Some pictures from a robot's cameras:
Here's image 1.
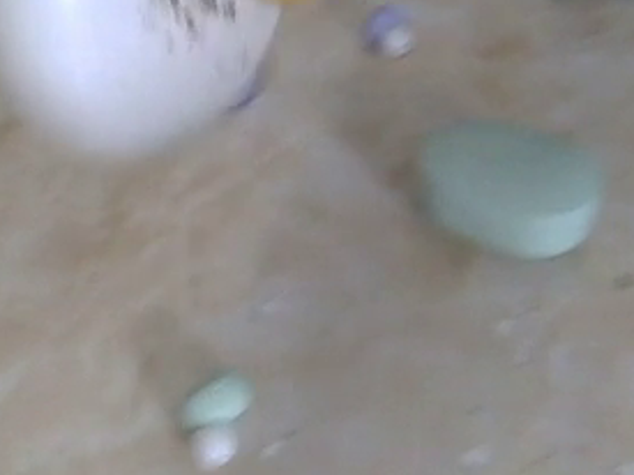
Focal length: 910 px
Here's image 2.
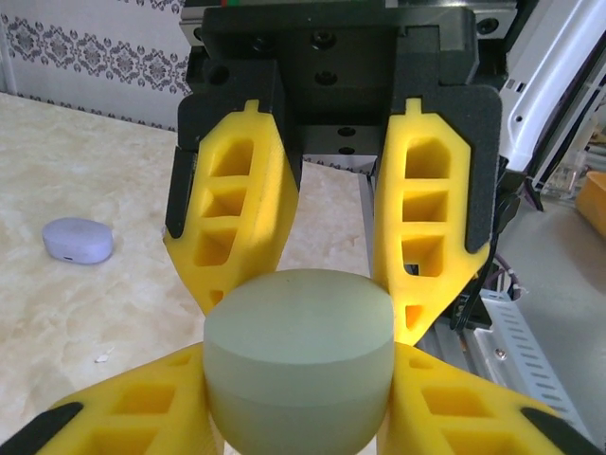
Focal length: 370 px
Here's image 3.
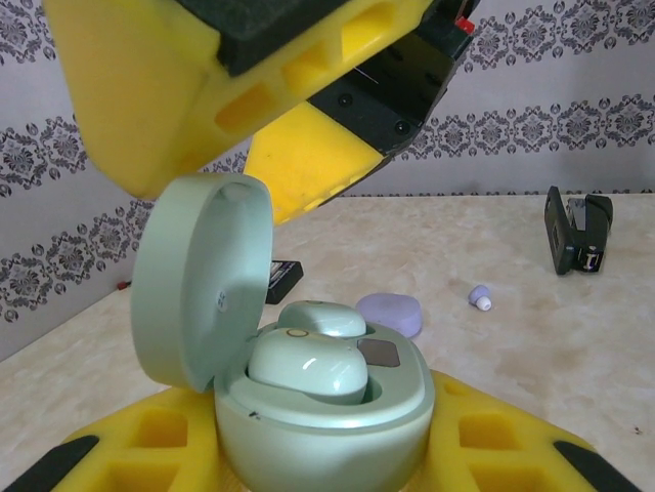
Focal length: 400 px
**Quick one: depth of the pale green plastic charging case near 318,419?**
5.6 cm.

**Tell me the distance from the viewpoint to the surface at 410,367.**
7.5 cm.

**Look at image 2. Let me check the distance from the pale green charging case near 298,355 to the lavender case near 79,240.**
33.3 cm.

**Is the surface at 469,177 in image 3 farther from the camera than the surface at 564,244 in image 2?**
Yes.

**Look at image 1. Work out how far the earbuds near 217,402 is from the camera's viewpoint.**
26.1 cm.

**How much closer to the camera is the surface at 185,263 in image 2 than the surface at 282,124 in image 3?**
6.6 cm.

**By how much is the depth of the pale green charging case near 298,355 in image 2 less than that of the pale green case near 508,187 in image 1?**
24.1 cm.

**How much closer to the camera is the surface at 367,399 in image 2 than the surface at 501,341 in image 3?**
25.9 cm.

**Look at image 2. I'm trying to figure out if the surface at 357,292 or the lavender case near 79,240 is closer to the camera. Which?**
The surface at 357,292.

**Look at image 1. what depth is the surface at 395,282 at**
30.8 cm.

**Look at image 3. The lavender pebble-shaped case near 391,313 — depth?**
34.9 cm.

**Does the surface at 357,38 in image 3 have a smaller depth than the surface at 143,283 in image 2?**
Yes.

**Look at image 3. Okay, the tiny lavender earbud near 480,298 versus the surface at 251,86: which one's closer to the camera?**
The surface at 251,86.

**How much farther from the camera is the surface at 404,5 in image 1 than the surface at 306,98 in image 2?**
30.7 cm.

